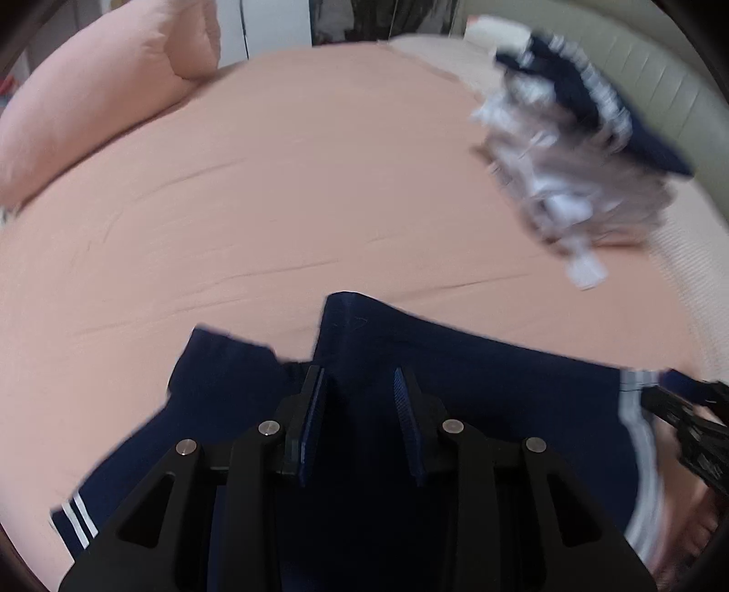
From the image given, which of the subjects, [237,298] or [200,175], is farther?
[200,175]

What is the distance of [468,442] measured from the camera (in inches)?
2.65

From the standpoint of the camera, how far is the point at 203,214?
0.22m

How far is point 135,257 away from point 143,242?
0.02m

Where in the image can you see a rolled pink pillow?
(105, 105)

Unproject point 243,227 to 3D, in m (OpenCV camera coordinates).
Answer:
(-0.094, -0.061, 0.211)

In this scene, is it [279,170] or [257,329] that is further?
[279,170]

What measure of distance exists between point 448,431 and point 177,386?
0.513ft

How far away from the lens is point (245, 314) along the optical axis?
0.560ft

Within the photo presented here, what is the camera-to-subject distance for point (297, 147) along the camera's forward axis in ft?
0.89

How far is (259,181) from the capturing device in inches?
9.55

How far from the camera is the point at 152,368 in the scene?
15.1cm

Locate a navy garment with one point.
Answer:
[479, 387]

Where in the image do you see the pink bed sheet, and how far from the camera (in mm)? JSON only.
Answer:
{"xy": [274, 205], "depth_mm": 224}

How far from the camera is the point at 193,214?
8.77 inches

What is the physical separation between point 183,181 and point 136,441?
0.883 feet

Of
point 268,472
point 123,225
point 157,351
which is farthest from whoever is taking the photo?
point 123,225

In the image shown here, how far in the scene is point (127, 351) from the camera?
156 mm

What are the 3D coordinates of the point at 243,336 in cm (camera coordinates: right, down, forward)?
(-7.1, 2.1, 16.2)

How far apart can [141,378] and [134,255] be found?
5.05 inches
